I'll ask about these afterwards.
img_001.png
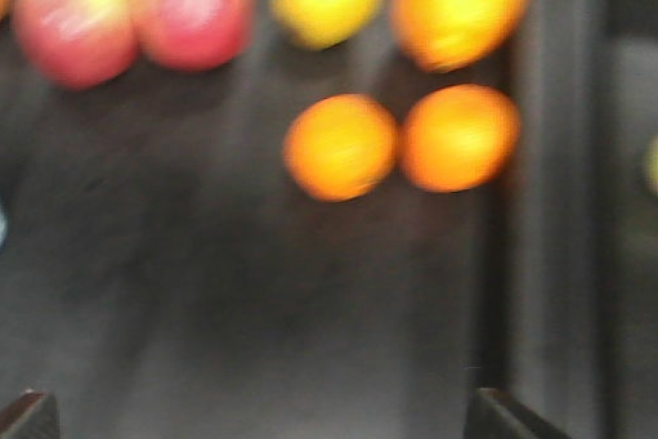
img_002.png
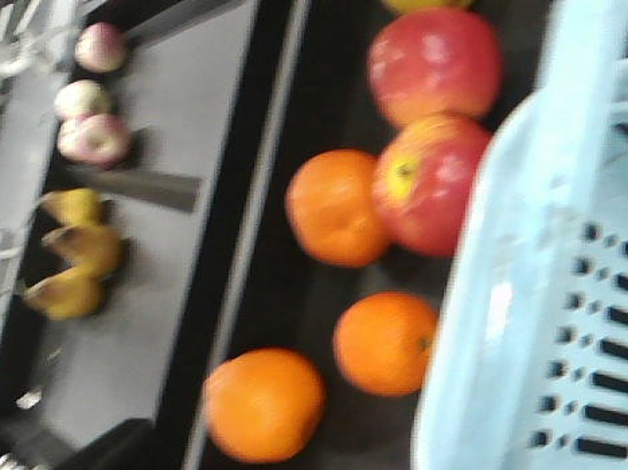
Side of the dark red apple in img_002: right.
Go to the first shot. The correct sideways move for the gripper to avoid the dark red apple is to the right.
